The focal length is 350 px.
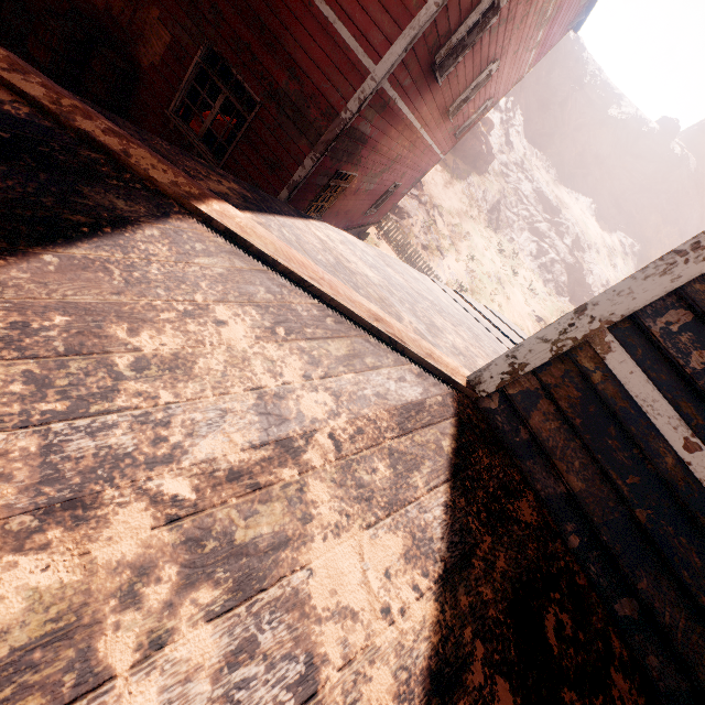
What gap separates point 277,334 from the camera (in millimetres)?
1714

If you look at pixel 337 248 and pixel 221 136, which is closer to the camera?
pixel 337 248

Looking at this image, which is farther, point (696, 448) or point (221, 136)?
point (221, 136)

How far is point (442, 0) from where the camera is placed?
16.3 feet

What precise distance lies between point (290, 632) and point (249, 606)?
15 centimetres

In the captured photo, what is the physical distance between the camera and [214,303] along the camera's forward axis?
1609 millimetres

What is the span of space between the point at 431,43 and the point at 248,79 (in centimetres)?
315

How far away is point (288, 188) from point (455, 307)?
4018 mm

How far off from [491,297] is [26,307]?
2654 centimetres

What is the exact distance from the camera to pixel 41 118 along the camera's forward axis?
166cm

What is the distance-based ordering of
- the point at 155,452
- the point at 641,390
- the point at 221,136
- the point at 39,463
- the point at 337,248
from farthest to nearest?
the point at 221,136 > the point at 337,248 > the point at 641,390 > the point at 155,452 > the point at 39,463

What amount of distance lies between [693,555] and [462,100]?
1231 centimetres

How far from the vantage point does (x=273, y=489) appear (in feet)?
4.22

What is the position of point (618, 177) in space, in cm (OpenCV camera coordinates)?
(3816, -2504, 5056)

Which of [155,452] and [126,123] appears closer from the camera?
[155,452]

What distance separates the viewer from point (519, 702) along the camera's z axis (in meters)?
1.33

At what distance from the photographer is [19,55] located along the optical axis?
603cm

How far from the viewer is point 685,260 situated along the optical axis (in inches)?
69.3

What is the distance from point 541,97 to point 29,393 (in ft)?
203

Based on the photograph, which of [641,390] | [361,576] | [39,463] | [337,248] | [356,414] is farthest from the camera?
[337,248]

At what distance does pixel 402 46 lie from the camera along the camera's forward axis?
208 inches

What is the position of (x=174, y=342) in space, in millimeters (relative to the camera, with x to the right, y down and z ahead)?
(-704, -41, 1395)

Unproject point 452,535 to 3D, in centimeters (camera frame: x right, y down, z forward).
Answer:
(45, 83, 160)
